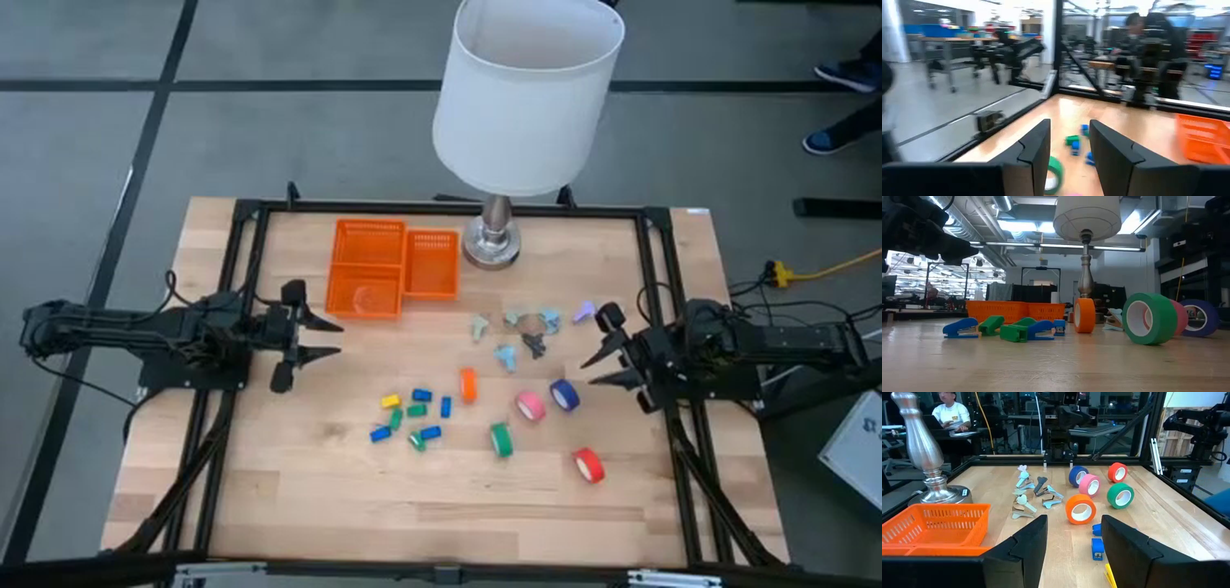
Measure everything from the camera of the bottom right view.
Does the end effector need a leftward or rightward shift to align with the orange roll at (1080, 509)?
right
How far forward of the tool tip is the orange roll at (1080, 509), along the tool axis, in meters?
0.257 m
